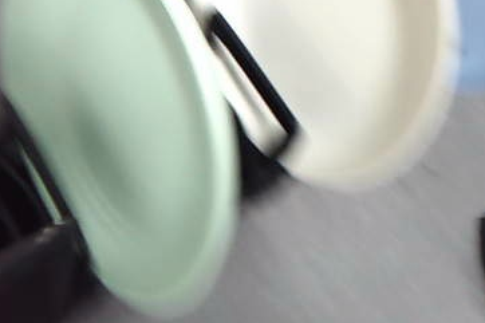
Question: Can you tell how far the green plate near x=115, y=106 is from the camera?
Answer: 31.8 cm.

Question: For alignment with the green plate near x=115, y=106, what lateral step should the arm take?
Answer: Left 8.5 cm.

